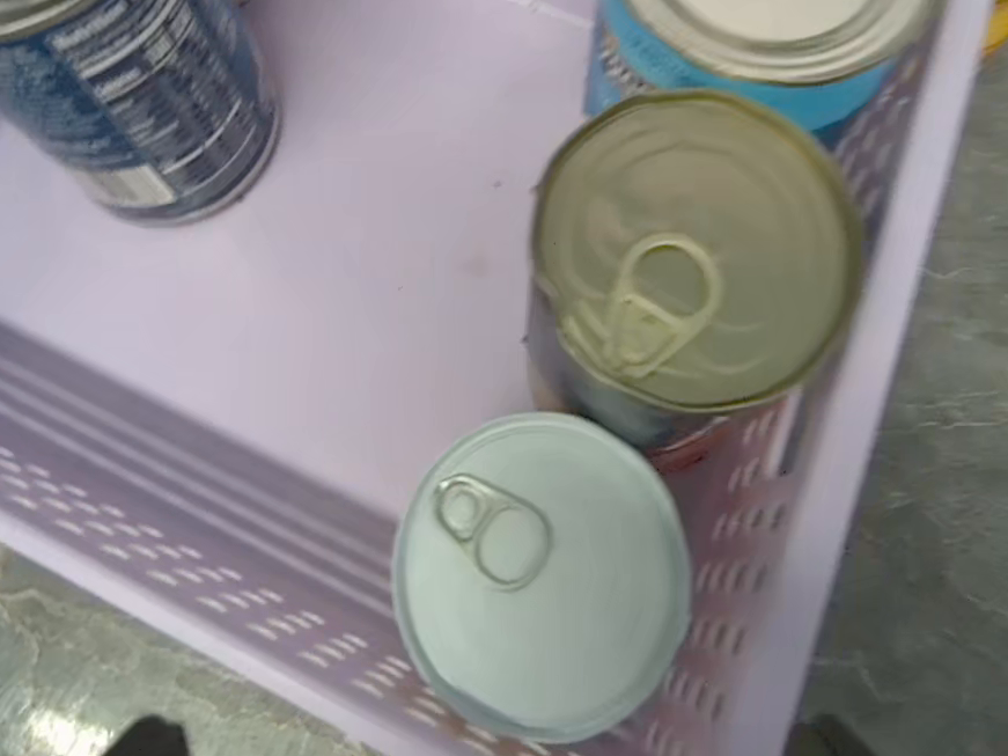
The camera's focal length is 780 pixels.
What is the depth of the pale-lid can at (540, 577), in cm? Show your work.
Real size: about 7.4 cm
Opposite edges: (407, 510), (679, 647)
Size in the image = sqrt((679 - 407)^2 + (647 - 510)^2) = 305 px
Distance = focal length * real size / size in the image = 780 * 7.4 / 305 = 18.9 cm
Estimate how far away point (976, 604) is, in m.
0.252
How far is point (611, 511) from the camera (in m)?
0.201
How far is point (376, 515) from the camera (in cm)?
26.4
